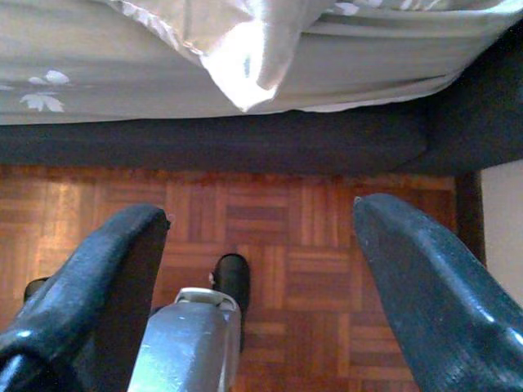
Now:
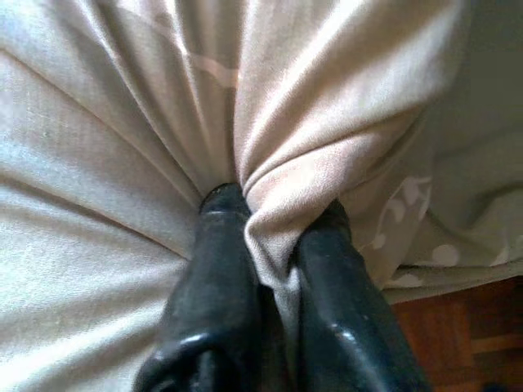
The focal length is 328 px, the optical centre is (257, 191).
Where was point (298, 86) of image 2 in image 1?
out of view
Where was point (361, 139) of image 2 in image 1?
out of view
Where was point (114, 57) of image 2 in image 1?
out of view
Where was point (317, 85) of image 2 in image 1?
out of view
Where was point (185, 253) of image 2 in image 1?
out of view
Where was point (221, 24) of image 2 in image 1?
out of view
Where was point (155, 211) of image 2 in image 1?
out of view
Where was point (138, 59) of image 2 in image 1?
out of view
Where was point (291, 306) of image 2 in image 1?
out of view
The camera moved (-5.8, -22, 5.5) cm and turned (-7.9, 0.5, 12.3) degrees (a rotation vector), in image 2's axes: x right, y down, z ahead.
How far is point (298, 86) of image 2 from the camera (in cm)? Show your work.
In image 1: out of view, so can't triangulate
Depth by eye ≈ 6.5 cm
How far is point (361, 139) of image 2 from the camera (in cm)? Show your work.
In image 1: out of view, so can't triangulate
Depth by eye ≈ 6.4 cm
